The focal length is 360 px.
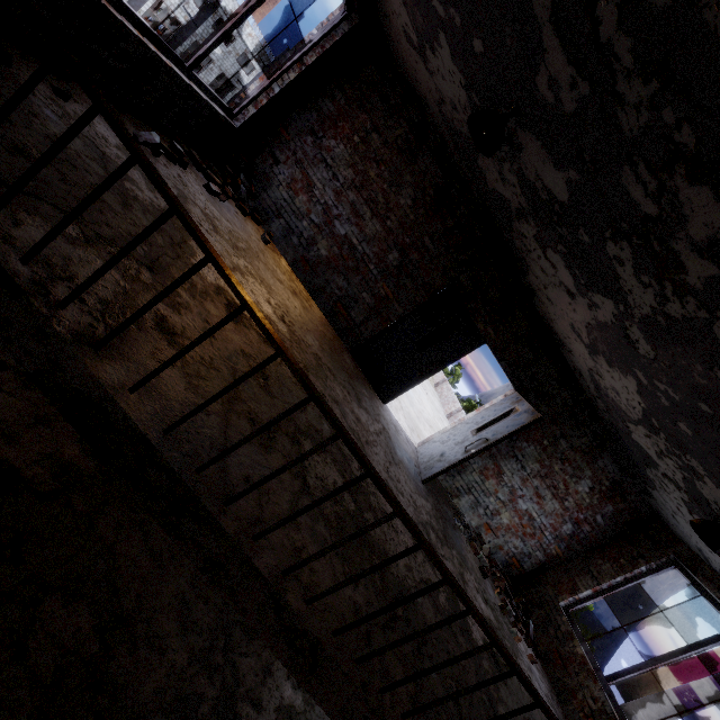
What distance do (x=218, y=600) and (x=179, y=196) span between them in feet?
19.0

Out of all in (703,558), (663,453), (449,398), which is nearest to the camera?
(663,453)

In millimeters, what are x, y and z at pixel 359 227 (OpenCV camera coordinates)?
(-10, -2281, 6211)

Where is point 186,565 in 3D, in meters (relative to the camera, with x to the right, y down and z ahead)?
(-2.65, 3.13, 5.48)

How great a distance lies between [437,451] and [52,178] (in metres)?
6.08

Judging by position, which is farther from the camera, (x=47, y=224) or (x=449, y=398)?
(x=449, y=398)

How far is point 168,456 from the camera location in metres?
1.83

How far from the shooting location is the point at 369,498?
12.2 feet

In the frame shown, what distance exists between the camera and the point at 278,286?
5176 mm

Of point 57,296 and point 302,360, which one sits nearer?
point 57,296

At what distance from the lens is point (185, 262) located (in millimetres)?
3148

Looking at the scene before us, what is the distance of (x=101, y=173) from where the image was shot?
9.15ft

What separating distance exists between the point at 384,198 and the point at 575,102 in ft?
12.2

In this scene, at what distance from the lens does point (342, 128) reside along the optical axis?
5859 mm

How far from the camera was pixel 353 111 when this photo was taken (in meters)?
5.79

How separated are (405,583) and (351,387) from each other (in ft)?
9.12

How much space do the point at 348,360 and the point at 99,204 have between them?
4.25m

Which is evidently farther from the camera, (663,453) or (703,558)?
(703,558)

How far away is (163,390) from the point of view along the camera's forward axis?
2062mm

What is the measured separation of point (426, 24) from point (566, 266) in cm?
311

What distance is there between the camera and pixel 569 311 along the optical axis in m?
5.03

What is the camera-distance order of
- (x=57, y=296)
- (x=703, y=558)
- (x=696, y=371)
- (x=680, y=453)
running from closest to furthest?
(x=57, y=296) < (x=696, y=371) < (x=680, y=453) < (x=703, y=558)

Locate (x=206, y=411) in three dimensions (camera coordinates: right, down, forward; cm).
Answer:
(-98, 33, 229)
